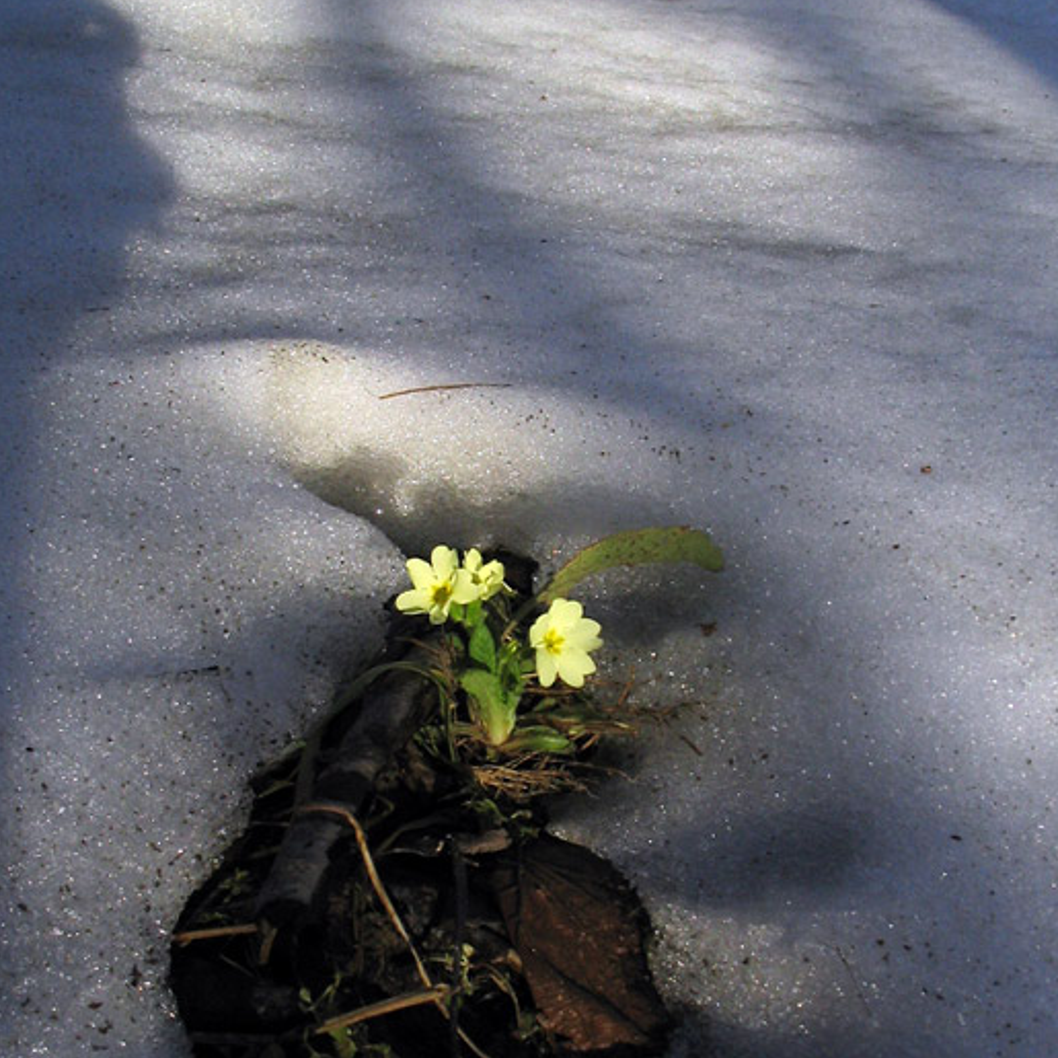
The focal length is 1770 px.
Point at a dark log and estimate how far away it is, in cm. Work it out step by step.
Position in the image: (344, 783)
Opposite edges: (263, 921), (418, 652)
Span in pixels = √((418 - 263)² + (921 - 652)²) = 310 px
Real span ≈ 11.3 cm
Distance from the camera = focal length × real span / span in pixels = 1770 × 11.3 / 310 = 64.5 cm
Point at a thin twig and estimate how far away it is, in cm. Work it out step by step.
Position in the image: (376, 884)
Opposite edges: (331, 804), (444, 1011)
Span in pixels = √((444 - 331)² + (1011 - 804)²) = 236 px
Real span ≈ 8.3 cm
Distance from the camera = focal length × real span / span in pixels = 1770 × 8.3 / 236 = 62.3 cm
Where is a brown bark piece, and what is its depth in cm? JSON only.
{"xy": [582, 950], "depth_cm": 62.1}
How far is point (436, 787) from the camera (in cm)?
67.9
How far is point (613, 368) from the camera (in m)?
0.82
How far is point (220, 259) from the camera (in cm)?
87.5
